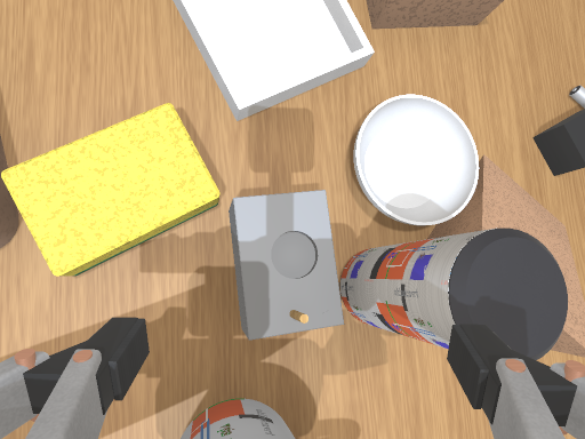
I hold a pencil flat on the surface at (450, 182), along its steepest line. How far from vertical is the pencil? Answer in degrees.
42
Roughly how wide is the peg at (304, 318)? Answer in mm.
4
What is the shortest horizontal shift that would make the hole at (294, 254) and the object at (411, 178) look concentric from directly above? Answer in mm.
113
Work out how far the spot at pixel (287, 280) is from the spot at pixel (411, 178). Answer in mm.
132
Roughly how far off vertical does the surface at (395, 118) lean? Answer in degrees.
42
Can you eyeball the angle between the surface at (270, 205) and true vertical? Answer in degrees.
90
